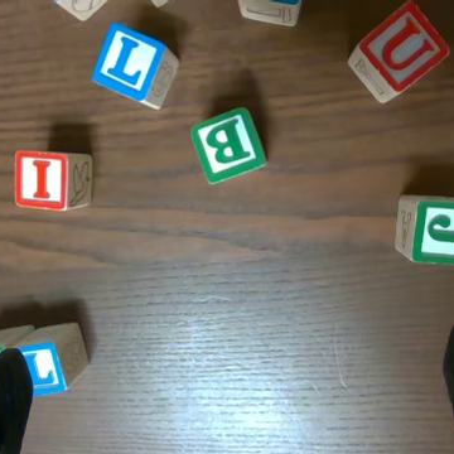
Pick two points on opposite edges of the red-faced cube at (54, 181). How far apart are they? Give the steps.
True span ≈ 3.0 cm
Opposite edges: (54, 153), (54, 209)
Span in pixels = 209 − 153 = 56 px
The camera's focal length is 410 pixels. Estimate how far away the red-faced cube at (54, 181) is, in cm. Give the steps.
Depth = focal length × true span / span in pixels = 410 × 3.0 / 56 = 22.0 cm
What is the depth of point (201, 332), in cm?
24.9
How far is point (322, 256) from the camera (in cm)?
23.4
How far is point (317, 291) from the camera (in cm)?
23.7
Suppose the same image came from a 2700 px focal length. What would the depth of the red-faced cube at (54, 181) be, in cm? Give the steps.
Depth = focal length × true span / span in pixels = 2700 × 3.0 / 56 = 144.6 cm
